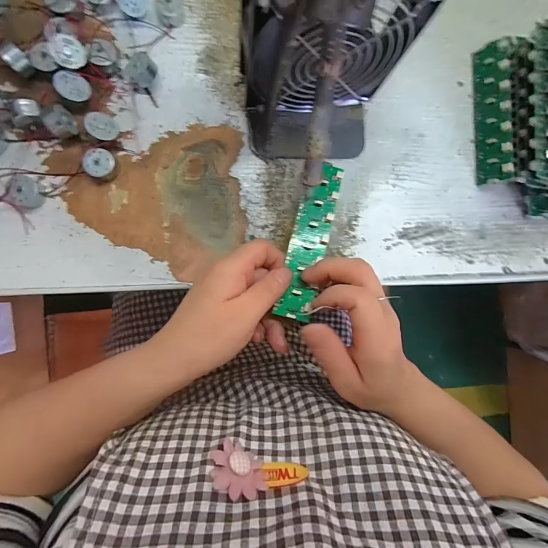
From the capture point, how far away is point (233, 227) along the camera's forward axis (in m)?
0.277

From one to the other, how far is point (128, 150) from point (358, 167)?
208 mm

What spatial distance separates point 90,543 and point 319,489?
0.423 feet

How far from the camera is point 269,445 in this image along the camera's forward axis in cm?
22.3

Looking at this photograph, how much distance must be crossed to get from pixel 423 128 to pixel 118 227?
30.3 cm

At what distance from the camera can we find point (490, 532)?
0.180 metres

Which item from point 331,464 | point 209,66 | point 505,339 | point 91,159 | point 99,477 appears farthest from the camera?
point 505,339

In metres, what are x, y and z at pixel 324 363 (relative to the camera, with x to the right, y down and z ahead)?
(0.036, 0.063, 0.217)

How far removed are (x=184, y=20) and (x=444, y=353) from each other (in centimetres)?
109.3

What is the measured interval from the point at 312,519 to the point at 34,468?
0.633 feet

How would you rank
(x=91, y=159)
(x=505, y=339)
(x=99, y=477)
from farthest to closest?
(x=505, y=339) > (x=91, y=159) > (x=99, y=477)

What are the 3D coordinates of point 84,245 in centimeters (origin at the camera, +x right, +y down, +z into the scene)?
(-16.0, -2.4, 25.9)

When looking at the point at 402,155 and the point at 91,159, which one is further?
the point at 402,155

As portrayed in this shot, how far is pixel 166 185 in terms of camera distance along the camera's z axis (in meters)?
0.271

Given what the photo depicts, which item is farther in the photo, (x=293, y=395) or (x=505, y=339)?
(x=505, y=339)

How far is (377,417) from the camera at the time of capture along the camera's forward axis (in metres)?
0.246

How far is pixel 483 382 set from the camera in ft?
3.456

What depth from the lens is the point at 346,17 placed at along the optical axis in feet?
0.450

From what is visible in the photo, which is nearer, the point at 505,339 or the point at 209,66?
the point at 209,66

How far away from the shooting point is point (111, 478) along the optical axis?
184 mm

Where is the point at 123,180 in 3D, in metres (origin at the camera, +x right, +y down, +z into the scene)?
(-0.131, -0.081, 0.267)

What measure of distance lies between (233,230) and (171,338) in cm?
11.3

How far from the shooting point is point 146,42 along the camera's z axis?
269 millimetres
